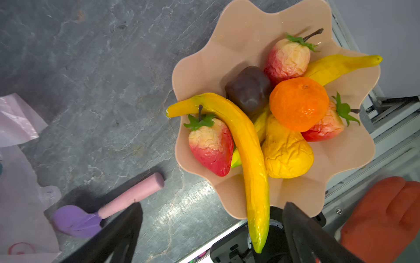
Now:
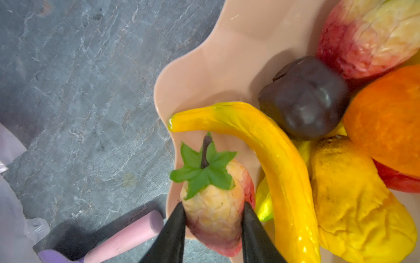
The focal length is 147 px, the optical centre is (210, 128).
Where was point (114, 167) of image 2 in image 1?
[125, 139]
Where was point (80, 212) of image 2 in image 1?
[92, 179]
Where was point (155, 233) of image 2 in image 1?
[160, 187]
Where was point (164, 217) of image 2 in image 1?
[165, 178]
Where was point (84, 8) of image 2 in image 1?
[112, 20]
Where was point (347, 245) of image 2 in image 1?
[281, 163]
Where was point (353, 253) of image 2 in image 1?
[284, 167]
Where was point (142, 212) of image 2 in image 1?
[147, 175]
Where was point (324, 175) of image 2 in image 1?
[271, 129]
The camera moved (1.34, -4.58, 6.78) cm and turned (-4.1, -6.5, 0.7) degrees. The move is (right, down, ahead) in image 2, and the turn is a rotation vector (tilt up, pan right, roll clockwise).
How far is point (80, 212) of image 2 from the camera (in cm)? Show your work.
Match in image 1: (92, 179)
Lens distortion: small, but non-square pixels can throw off triangulation
Depth by eye ≈ 20.4 cm
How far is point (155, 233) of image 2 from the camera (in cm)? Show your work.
Match in image 1: (160, 187)
Lens distortion: small, but non-square pixels can throw off triangulation
Depth by eye ≈ 17.2 cm
